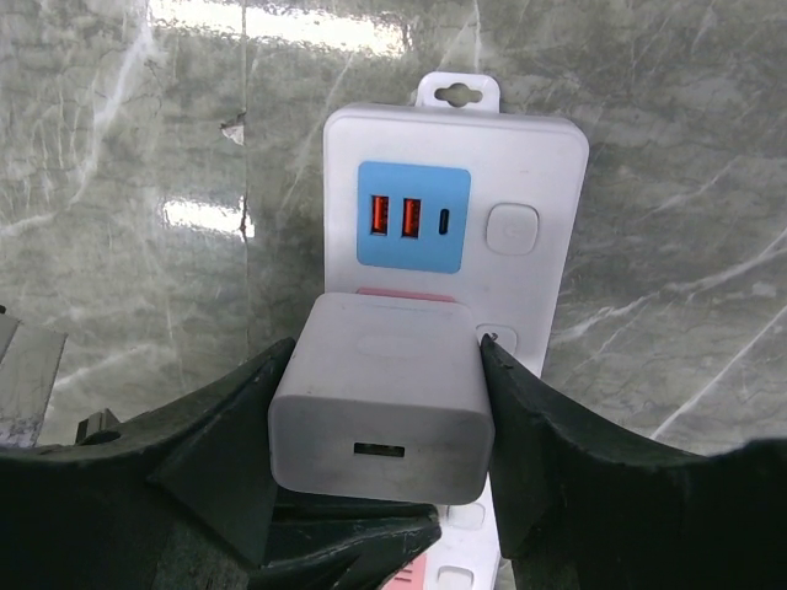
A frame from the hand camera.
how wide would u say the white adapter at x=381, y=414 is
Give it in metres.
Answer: roughly 0.048 m
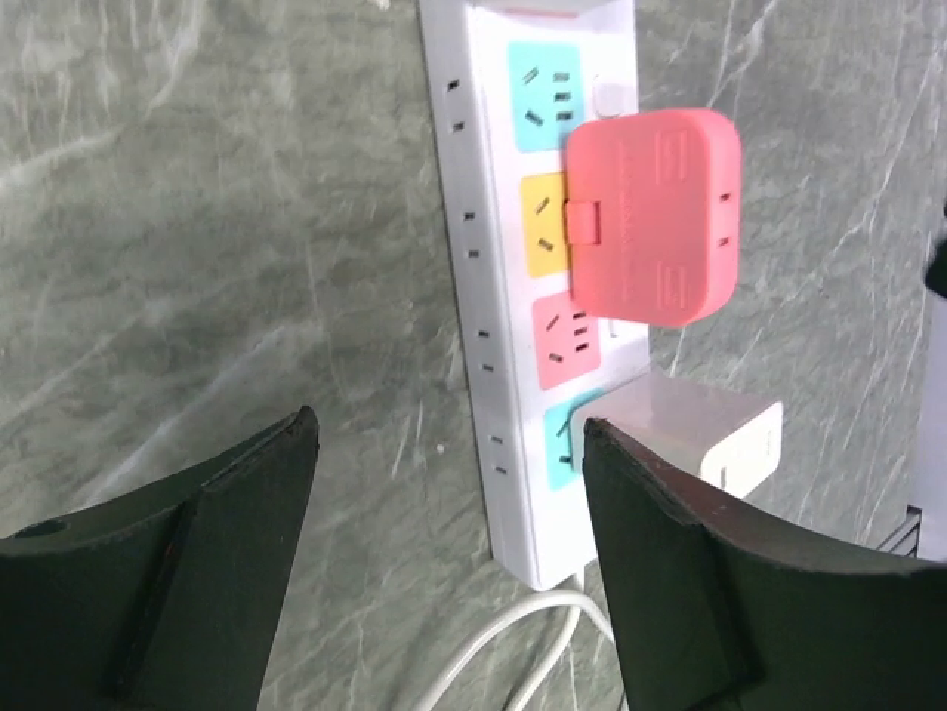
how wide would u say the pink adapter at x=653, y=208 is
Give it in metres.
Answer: roughly 0.056 m
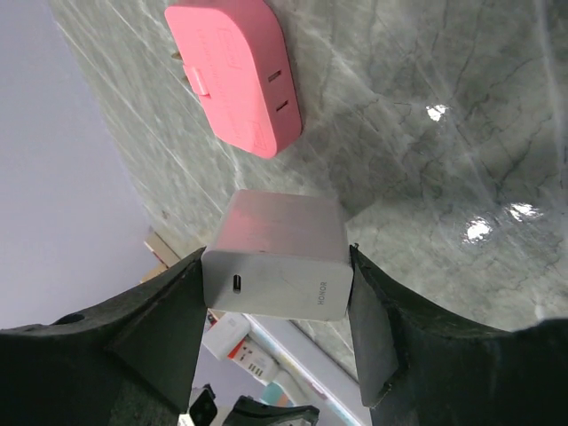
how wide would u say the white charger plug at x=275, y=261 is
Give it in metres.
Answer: roughly 0.051 m
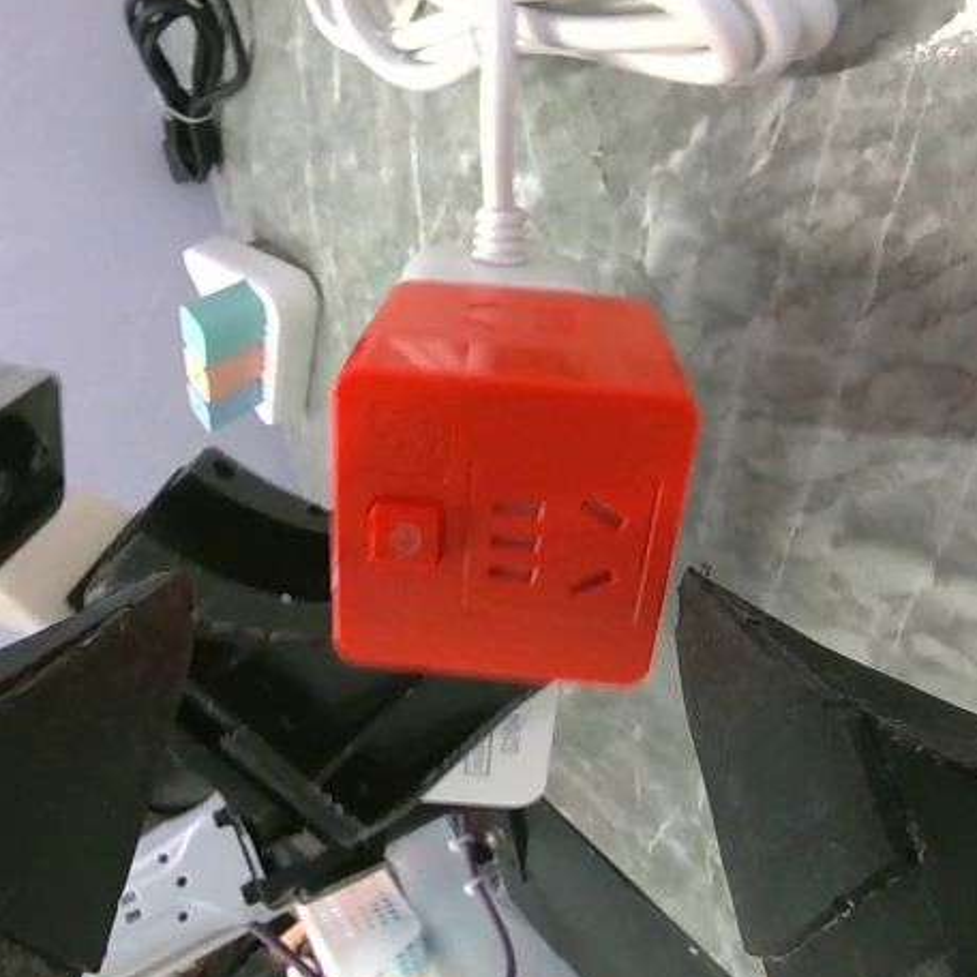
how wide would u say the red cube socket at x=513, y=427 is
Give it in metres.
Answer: roughly 0.057 m
